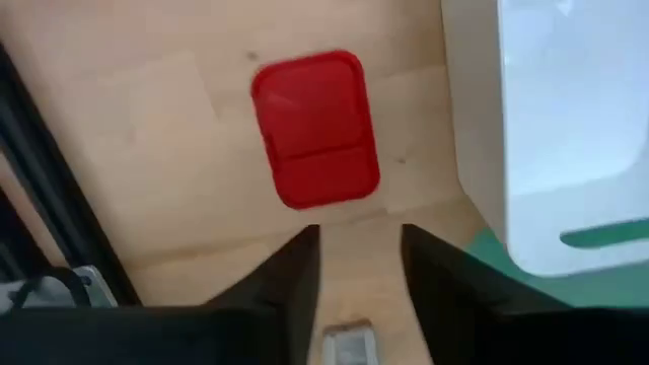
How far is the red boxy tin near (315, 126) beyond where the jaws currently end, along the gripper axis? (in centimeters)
4.5 cm
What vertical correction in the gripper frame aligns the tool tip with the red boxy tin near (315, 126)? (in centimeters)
Up: 3.1 cm
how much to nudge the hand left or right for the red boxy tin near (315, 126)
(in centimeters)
Left: 1.5 cm
